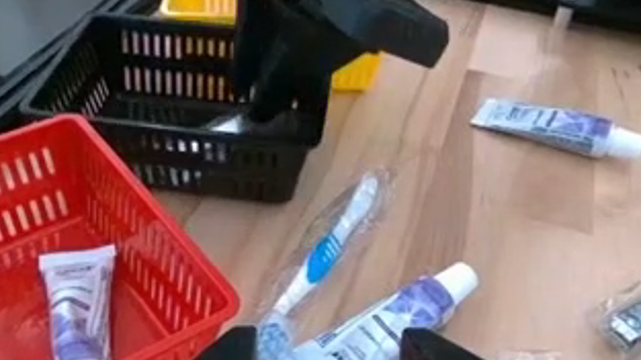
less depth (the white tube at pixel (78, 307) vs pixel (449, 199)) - The white tube at pixel (78, 307)
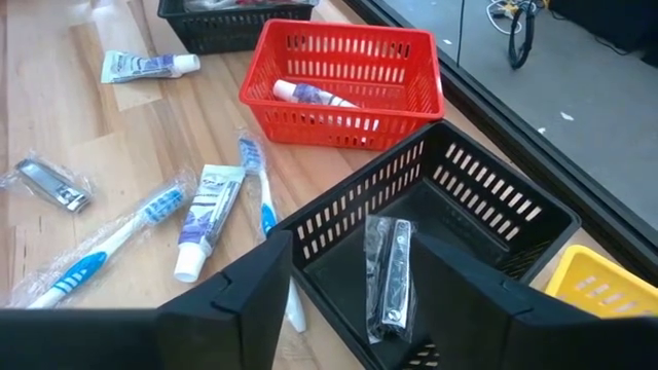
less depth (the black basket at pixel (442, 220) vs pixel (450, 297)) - Pixel (450, 297)
